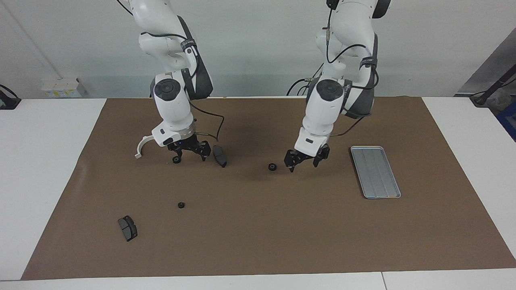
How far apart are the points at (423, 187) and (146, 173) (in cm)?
109.6
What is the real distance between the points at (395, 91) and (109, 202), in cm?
220.8
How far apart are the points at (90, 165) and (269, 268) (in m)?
0.802
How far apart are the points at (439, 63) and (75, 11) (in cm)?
251.3
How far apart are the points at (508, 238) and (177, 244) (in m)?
1.151
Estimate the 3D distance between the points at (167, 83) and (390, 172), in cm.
89.2
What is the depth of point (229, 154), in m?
1.046
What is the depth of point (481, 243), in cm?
85.6
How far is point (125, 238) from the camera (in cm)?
83.3
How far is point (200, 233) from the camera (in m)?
0.852
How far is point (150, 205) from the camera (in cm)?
90.6
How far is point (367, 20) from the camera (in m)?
0.701
